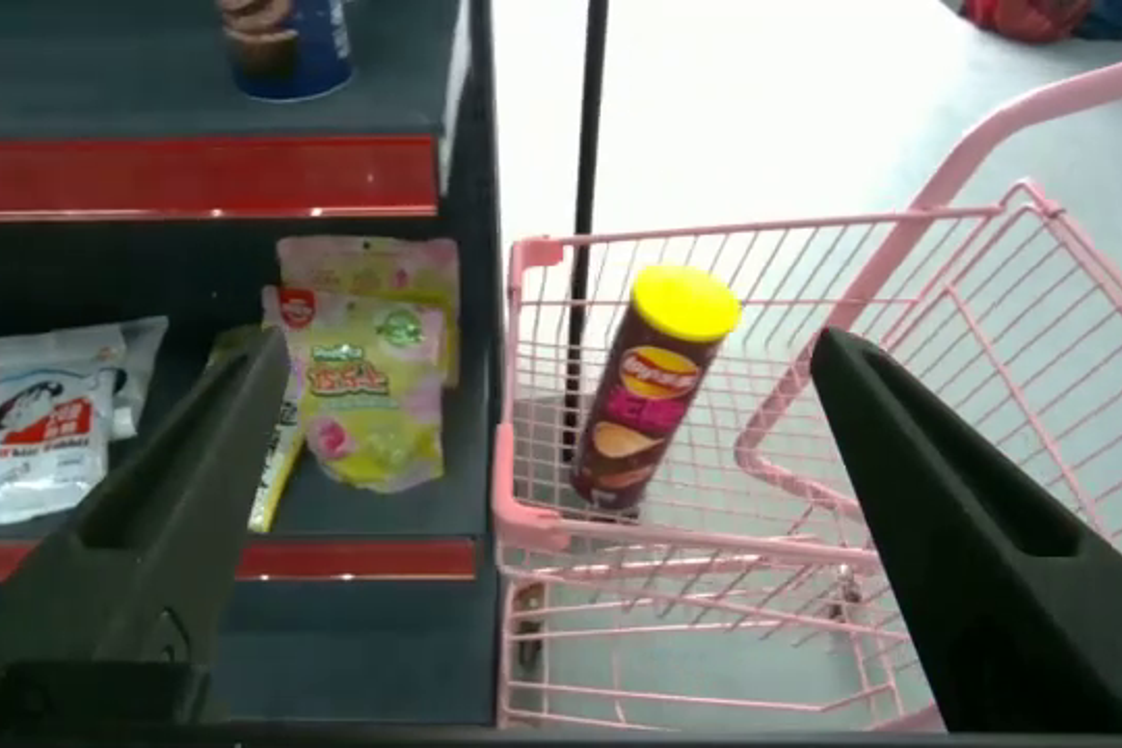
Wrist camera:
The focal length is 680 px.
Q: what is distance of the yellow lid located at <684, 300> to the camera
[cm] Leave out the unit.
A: 43.2
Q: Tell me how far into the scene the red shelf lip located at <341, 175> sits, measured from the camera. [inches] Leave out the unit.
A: 14.1
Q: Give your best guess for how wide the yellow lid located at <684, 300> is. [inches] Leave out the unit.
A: 2.6
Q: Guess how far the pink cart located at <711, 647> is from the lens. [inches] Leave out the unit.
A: 43.2
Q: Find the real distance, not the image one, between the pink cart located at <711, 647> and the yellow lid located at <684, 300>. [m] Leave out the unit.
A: 0.856
